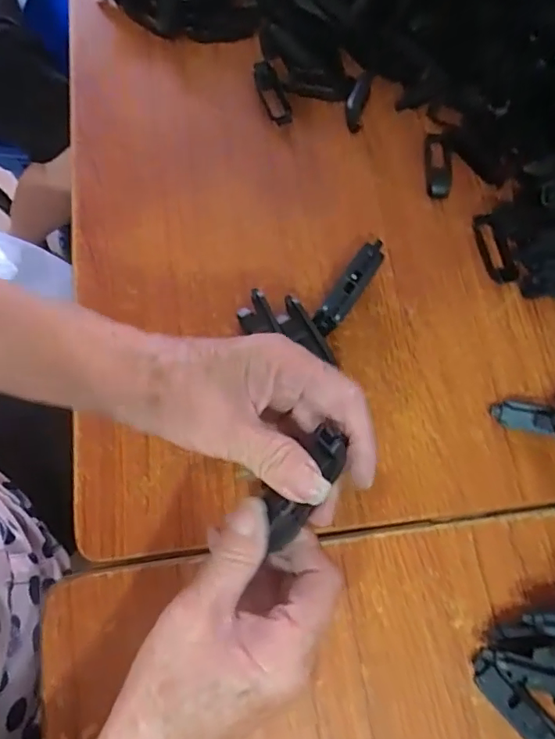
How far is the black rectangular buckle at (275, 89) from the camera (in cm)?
41.3
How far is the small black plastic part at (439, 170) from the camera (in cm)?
39.0
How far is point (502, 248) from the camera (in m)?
0.36
